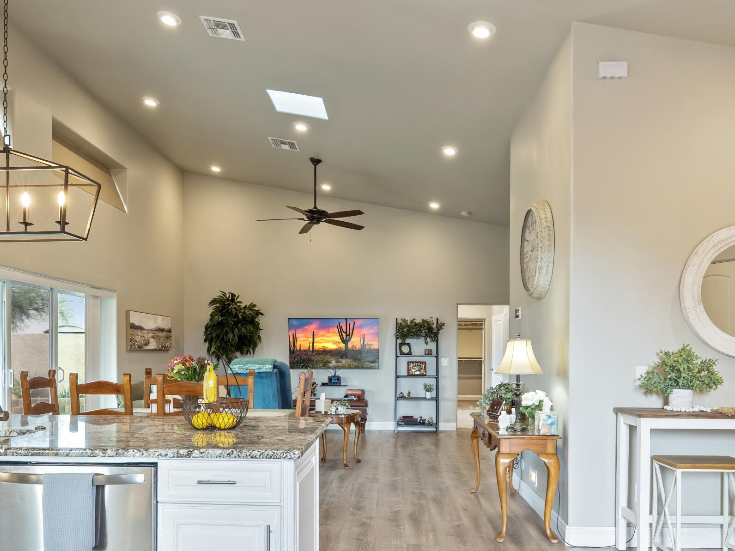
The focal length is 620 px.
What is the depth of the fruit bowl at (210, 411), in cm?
284.1
